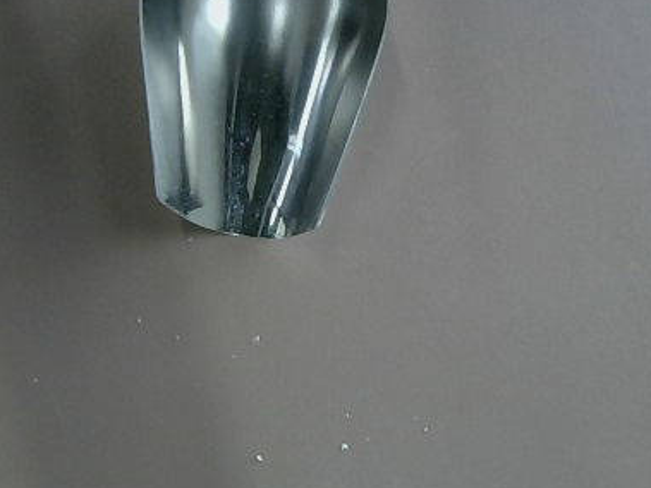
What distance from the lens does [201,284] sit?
0.360 m

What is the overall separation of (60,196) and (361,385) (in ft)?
0.518

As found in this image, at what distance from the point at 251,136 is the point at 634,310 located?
18.9 cm

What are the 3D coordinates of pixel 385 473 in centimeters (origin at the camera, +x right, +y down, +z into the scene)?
(2.8, 10.6, 36.6)

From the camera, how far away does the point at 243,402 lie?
36.5 cm

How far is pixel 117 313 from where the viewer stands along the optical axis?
362 mm

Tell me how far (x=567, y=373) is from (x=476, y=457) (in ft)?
0.188

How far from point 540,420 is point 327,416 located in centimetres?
9.8

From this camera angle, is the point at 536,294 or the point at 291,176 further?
the point at 536,294

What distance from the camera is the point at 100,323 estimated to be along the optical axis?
1.190ft

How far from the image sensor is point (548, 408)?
36.1 centimetres

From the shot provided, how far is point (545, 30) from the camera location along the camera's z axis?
0.343 meters

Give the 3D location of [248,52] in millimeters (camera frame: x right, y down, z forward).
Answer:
(-31, -78, 325)

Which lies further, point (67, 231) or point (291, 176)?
point (67, 231)

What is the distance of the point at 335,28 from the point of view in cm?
31.7

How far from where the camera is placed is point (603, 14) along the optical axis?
342mm

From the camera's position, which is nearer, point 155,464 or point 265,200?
point 265,200
